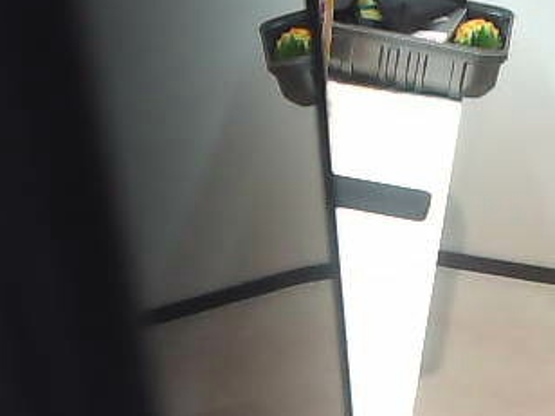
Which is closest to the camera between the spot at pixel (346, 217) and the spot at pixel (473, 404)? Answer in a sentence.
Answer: Depth-wise, of the spot at pixel (346, 217) and the spot at pixel (473, 404), the nearer is the spot at pixel (346, 217).
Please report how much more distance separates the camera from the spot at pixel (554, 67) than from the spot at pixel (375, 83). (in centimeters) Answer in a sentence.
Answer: With the spot at pixel (375, 83) set to zero depth, the spot at pixel (554, 67) sits at 55 cm.
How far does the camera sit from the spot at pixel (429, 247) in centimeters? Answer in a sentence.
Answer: The spot at pixel (429, 247) has a depth from the camera of 94 cm.
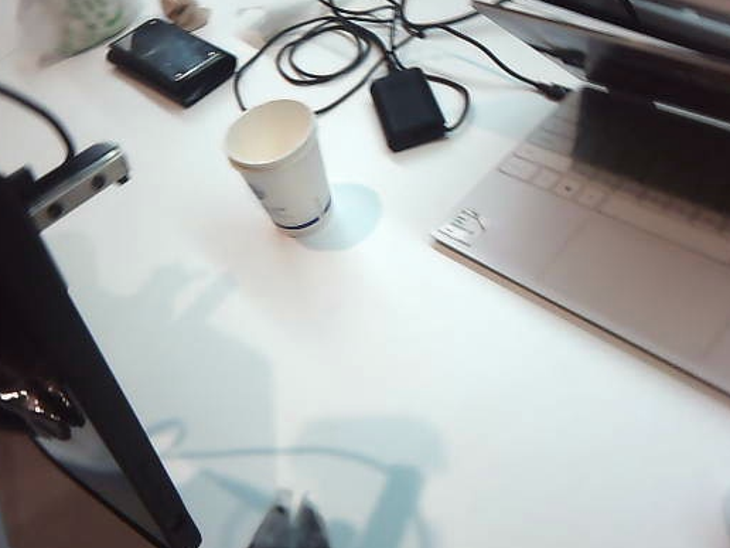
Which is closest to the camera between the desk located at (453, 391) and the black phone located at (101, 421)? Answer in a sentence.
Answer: Depth-wise, of the desk located at (453, 391) and the black phone located at (101, 421), the nearer is the black phone.
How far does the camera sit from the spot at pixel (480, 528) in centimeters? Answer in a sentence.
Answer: The spot at pixel (480, 528) has a depth from the camera of 37 cm.
